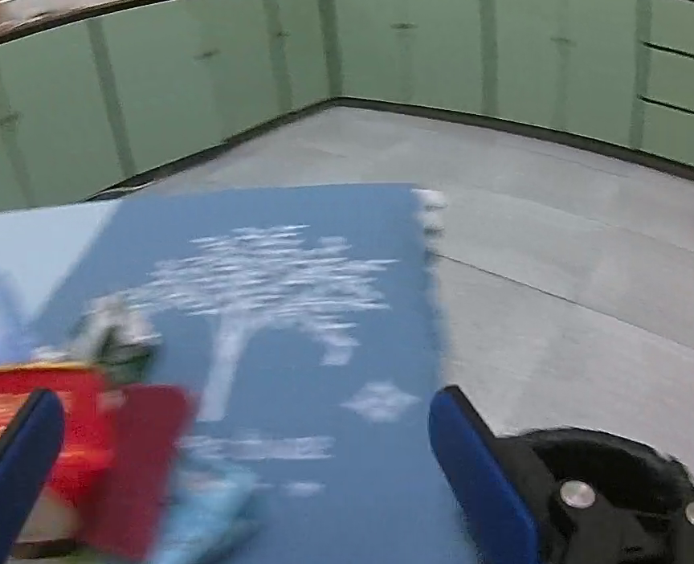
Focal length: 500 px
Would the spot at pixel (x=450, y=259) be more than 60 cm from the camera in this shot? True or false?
True.

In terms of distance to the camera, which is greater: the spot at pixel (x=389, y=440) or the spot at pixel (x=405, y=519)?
spot at pixel (x=389, y=440)

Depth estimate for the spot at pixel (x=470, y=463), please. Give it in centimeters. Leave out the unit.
9.2

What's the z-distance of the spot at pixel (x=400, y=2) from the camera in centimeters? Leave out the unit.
211.7

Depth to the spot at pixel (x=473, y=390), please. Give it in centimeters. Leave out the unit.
92.8

